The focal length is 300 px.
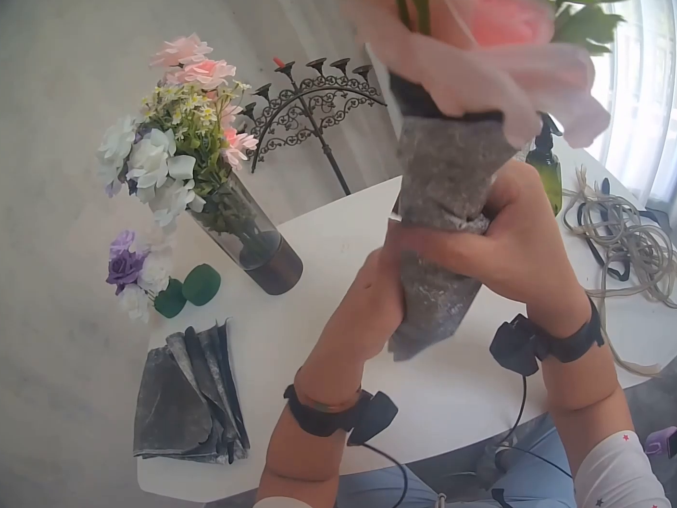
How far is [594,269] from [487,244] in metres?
0.40

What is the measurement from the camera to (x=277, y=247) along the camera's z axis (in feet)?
1.70

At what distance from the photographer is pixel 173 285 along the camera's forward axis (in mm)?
652

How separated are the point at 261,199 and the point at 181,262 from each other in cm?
56.2

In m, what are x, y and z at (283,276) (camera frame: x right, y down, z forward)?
(-0.100, 0.040, 0.534)

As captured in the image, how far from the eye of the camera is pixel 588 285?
12.94 inches

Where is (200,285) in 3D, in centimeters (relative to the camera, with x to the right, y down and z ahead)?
(-32.5, 7.1, 64.1)

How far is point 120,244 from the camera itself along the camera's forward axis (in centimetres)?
53.2

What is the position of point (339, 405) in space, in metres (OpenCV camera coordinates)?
(0.000, 0.130, 0.231)

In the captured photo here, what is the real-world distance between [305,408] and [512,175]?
0.24 m

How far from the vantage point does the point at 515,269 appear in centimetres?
12.9

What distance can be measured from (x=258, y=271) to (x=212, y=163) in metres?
0.23

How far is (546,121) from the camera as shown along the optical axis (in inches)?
12.53

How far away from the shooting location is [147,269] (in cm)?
52.6

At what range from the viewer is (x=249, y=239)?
0.51m

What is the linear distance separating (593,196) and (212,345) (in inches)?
31.15

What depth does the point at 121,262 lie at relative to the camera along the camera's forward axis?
1.567ft
